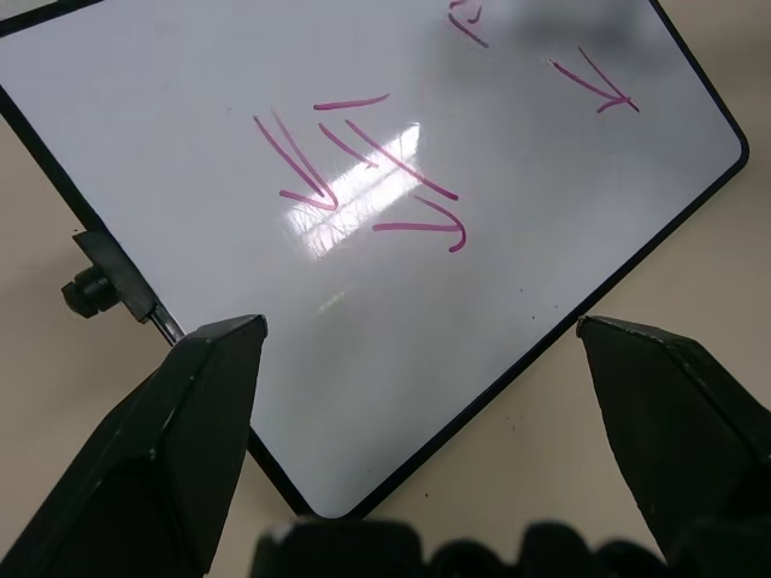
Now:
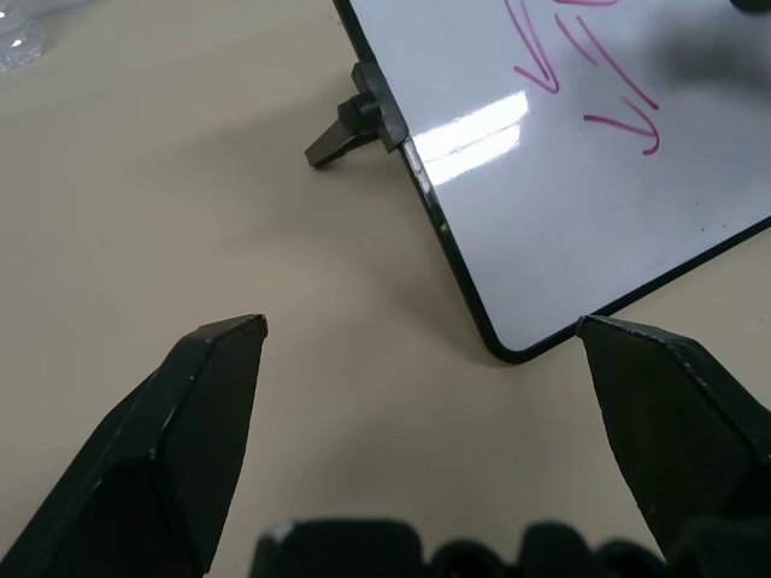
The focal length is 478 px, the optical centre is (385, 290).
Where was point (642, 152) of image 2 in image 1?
[448, 250]
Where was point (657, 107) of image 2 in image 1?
[456, 198]
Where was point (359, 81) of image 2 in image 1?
[87, 253]
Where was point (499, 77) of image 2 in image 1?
[264, 207]
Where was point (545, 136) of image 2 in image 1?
[331, 261]
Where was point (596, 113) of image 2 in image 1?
[388, 220]
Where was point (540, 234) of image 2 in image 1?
[345, 374]
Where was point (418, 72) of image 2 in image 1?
[162, 225]
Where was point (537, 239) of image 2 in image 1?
[343, 381]
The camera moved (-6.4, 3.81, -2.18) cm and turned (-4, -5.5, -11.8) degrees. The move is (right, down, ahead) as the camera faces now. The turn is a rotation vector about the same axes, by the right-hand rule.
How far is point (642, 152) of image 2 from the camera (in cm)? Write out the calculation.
Same point in image 1: (448, 250)
Lens distortion: small
With the camera's turn undone = (448, 250) rotated by (4, 5.5, 11.8) degrees = (506, 234)
Disparity in x = 506 - 642 = -136 px
Pixels from centre = 506 - 385 = 121 px
Depth = (focal length * move right - pixels from centre * move ahead) / disparity = (478 * (-6.4) - 121 * (-2.18)) / (-136) = (-3059.2 - (-263.78)) / (-136) = -2795.42 / (-136) = 20.6 cm
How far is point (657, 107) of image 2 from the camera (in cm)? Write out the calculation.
Same point in image 1: (456, 198)
Lens distortion: small
With the camera's turn undone = (456, 198) rotated by (4, 5.5, 11.8) degrees = (527, 183)
Disparity in x = 527 - 657 = -130 px
Pixels from centre = 527 - 385 = 142 px
Depth = (focal length * move right - pixels from centre * move ahead) / disparity = (478 * (-6.4) - 142 * (-2.18)) / (-130) = (-3059.2 - (-309.56)) / (-130) = -2749.64 / (-130) = 21.2 cm
